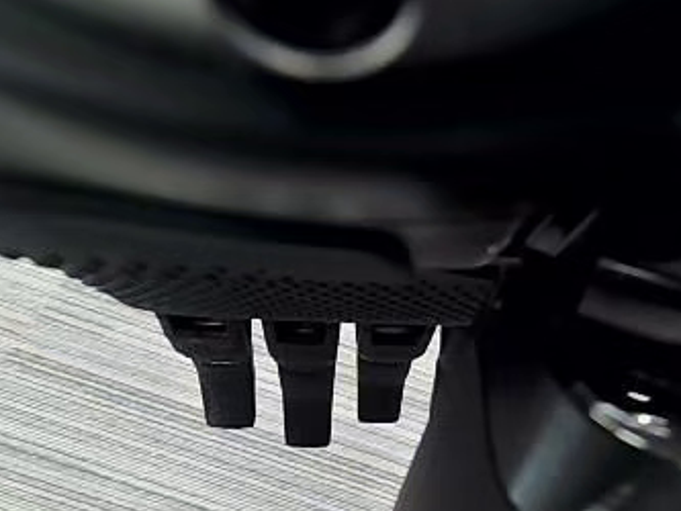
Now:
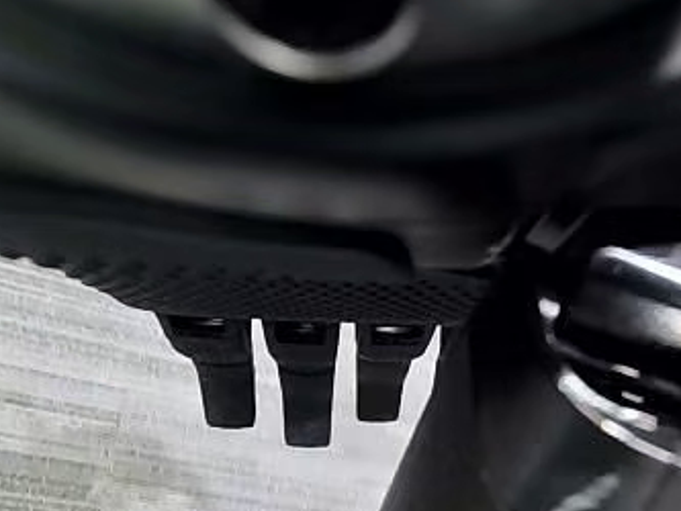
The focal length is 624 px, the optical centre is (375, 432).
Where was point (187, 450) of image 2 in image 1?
out of view
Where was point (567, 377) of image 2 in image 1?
moved
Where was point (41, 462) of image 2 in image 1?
out of view
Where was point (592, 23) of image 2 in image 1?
on the gripper
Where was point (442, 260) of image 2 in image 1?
on the gripper
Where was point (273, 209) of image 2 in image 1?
on the gripper
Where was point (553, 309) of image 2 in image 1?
moved
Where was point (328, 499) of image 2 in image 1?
out of view
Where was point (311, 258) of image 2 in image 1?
on the gripper
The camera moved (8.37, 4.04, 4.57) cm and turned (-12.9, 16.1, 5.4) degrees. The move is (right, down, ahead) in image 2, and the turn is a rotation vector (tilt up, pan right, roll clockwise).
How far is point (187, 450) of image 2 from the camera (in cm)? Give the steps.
Same point in image 1: out of view, so can't triangulate
Estimated depth ≈ 62.1 cm
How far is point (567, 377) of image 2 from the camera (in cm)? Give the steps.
Same point in image 1: it moved, so can't triangulate
Estimated depth ≈ 7.8 cm
